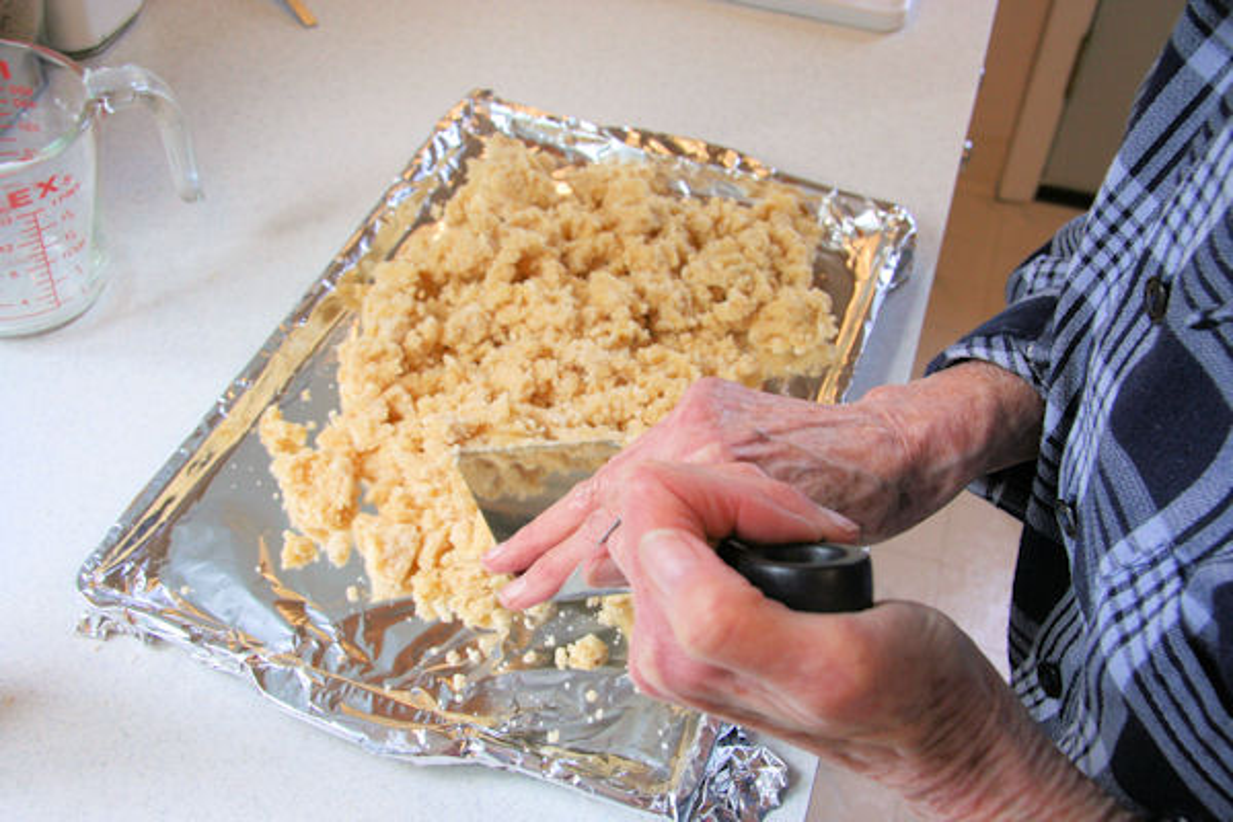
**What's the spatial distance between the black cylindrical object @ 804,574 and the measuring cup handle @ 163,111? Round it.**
Close to 0.48 metres.

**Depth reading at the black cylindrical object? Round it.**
I'd say 0.54 metres.

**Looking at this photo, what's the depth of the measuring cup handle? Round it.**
About 0.82 metres.

